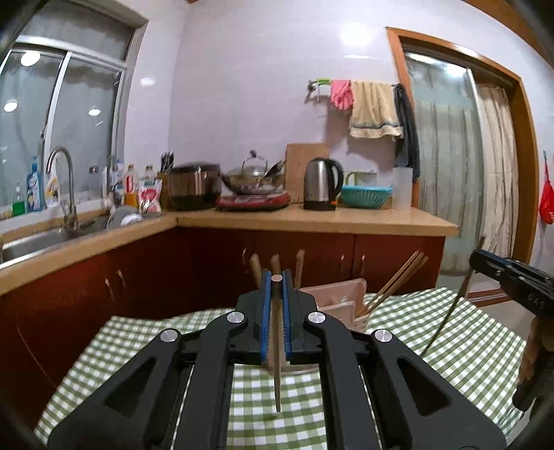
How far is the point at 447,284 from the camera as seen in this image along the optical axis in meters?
1.347

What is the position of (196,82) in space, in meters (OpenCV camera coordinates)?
(-0.630, -1.101, 1.308)

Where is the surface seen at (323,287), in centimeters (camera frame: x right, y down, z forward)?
(7.9, 11.0, 35.1)

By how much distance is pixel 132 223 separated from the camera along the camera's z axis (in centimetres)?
70.7

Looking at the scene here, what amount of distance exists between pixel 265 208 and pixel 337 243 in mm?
341

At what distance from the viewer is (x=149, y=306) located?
67.1 cm

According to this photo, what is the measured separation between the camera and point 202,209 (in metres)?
0.989

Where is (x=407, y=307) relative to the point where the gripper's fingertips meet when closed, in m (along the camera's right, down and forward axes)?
(0.349, 0.191, 0.334)

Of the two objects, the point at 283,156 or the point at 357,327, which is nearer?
the point at 357,327

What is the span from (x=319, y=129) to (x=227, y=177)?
0.637 meters

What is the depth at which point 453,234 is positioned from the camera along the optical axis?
0.579m

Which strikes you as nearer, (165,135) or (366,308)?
(366,308)

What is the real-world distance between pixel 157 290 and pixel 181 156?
1.086 meters

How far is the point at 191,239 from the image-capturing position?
2.834 feet

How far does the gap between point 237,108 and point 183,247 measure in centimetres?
97.6

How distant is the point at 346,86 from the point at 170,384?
4.328 ft

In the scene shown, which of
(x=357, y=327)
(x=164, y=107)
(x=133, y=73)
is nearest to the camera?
(x=357, y=327)

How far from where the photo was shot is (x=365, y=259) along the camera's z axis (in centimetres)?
70.2

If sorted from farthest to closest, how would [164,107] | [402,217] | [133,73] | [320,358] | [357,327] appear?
[164,107]
[133,73]
[402,217]
[357,327]
[320,358]

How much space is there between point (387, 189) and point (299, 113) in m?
0.706

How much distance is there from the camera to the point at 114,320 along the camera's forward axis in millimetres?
399

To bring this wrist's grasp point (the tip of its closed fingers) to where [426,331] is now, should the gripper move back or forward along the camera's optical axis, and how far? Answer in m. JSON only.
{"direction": "forward", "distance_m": 0.230}

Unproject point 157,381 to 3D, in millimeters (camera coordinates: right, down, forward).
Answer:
(-34, 44, 40)

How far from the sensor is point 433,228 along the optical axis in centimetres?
60.0

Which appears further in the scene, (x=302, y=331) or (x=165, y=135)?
(x=165, y=135)

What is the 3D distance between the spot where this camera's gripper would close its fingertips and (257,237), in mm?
657

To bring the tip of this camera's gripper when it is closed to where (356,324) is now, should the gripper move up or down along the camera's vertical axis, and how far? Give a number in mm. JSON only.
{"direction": "down", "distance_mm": 134}
